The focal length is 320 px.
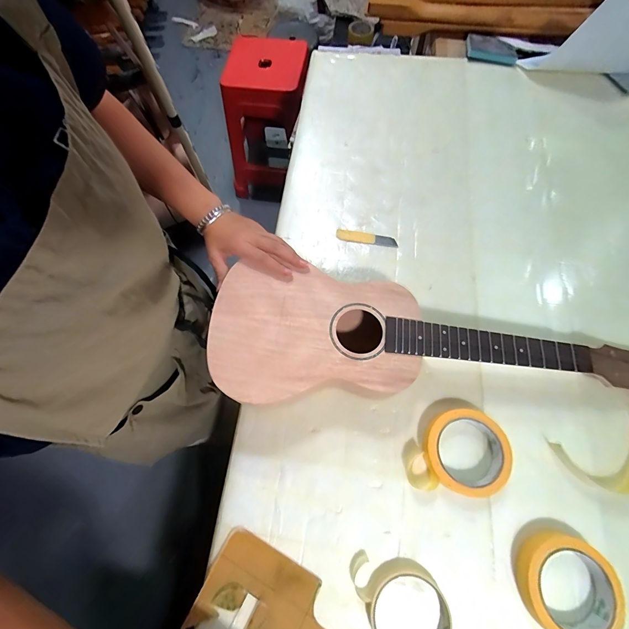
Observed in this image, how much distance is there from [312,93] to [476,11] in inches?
20.33

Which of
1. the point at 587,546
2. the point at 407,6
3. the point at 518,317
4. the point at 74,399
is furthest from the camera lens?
the point at 407,6

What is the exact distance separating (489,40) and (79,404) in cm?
100.1

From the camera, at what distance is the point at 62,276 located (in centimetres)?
18.9

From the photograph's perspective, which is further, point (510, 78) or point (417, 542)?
point (510, 78)

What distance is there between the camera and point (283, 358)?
1.288 feet

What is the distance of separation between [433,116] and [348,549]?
0.722m

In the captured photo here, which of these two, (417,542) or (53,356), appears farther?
(417,542)

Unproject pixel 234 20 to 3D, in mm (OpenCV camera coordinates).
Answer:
(-499, -1838, 2006)

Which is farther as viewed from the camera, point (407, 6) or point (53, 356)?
point (407, 6)

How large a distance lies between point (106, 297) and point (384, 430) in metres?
0.350

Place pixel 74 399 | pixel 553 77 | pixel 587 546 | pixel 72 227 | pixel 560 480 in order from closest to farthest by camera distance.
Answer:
pixel 72 227
pixel 74 399
pixel 587 546
pixel 560 480
pixel 553 77

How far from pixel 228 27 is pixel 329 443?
2.575 m

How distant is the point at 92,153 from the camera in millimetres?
208

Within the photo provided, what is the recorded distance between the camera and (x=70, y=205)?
0.191 metres

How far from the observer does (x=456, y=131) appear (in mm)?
591

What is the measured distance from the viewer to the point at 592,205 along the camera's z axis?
1.929ft

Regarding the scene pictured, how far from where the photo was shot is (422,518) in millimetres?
387

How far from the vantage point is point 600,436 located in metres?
0.410

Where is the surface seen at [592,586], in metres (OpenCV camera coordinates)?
(0.309, 0.302, 0.357)

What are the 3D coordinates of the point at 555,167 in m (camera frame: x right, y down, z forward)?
(0.463, -0.282, 0.617)

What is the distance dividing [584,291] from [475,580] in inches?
16.39

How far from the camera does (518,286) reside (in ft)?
1.592
